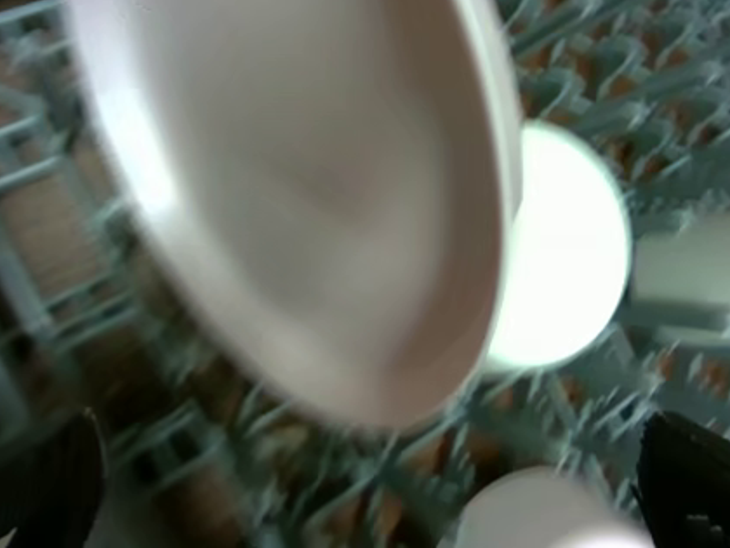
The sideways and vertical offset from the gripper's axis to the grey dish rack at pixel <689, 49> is 20.2 cm to the right and 2.9 cm up.
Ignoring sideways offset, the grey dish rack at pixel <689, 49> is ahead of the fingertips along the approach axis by 30.3 cm.
